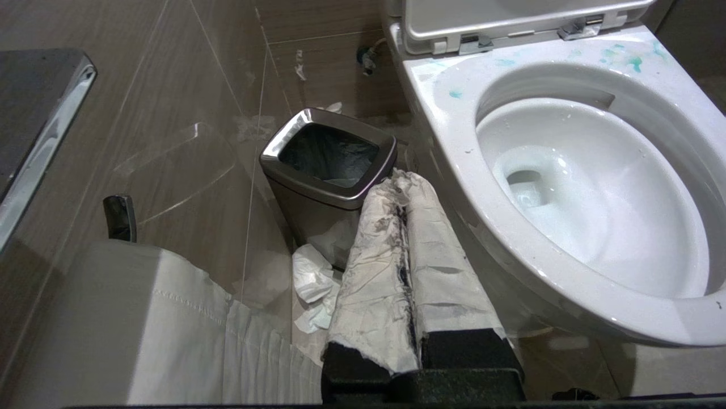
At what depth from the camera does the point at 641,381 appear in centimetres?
65.5

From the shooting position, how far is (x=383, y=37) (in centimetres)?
93.4

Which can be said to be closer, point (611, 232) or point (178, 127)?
point (178, 127)

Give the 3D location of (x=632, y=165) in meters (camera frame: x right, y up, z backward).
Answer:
(0.408, 0.063, -0.559)

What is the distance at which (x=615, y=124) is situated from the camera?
22.81 inches

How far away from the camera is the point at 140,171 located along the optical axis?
1.117ft

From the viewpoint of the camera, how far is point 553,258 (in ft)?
1.248

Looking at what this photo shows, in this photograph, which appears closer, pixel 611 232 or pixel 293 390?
pixel 293 390

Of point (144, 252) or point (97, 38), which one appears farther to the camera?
point (97, 38)

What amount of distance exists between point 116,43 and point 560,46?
1.940 ft

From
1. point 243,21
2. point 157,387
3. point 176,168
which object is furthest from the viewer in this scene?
point 243,21

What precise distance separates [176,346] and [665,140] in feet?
2.096

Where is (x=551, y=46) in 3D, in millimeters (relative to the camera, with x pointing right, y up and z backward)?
(293, 251, -578)

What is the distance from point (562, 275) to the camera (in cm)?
36.9

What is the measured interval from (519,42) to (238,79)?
0.469 metres

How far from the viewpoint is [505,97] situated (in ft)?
1.925

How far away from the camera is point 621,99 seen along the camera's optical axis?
559mm

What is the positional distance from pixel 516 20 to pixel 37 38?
568mm

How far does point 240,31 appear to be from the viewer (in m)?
0.694

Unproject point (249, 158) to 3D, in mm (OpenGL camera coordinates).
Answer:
(-203, 86, -658)

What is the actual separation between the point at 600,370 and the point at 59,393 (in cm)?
79.7

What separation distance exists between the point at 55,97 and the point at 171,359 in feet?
0.408

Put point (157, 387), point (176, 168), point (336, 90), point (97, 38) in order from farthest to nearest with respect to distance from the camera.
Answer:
1. point (336, 90)
2. point (176, 168)
3. point (97, 38)
4. point (157, 387)
